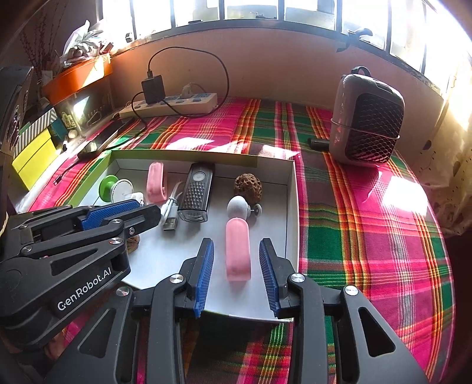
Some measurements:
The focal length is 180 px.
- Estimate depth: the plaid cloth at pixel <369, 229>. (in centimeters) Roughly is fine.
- It's 16 centimeters away.
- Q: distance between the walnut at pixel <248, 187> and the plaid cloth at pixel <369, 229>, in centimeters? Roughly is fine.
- Best guess: 14 centimeters.
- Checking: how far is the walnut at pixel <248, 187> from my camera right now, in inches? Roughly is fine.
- I'd estimate 6 inches.
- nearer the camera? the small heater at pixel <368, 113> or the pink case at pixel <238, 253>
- The pink case is in front.
